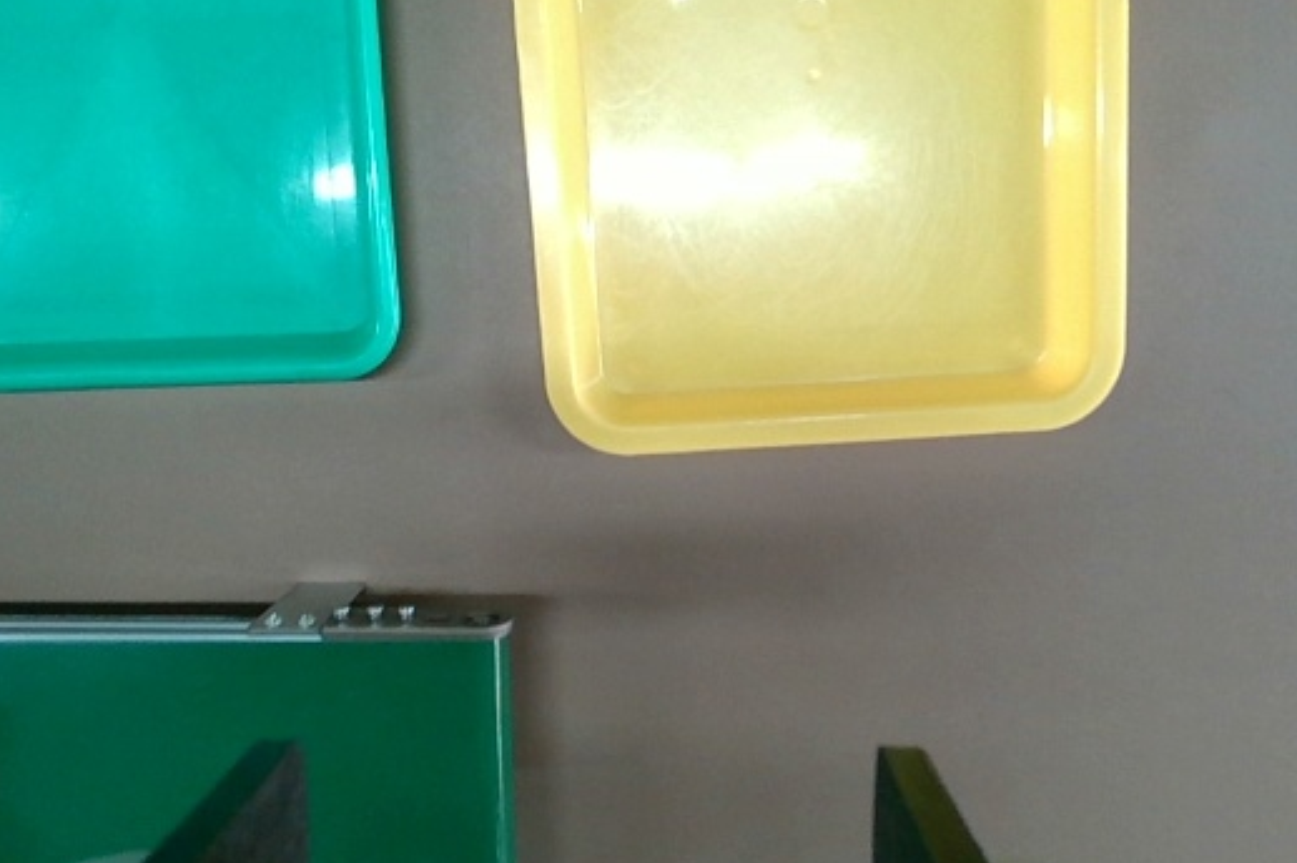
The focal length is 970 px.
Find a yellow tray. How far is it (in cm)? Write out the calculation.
Location: (821, 38)
Edges: (528, 132), (1125, 132)
Size in pixels = 1125 - 528 = 597 px
Physical size ≈ 26.5 cm
Distance = focal length * physical size / size in pixels = 970 * 26.5 / 597 = 43.1 cm
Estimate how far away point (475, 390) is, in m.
0.472
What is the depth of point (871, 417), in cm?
45.0
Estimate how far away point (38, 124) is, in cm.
45.6
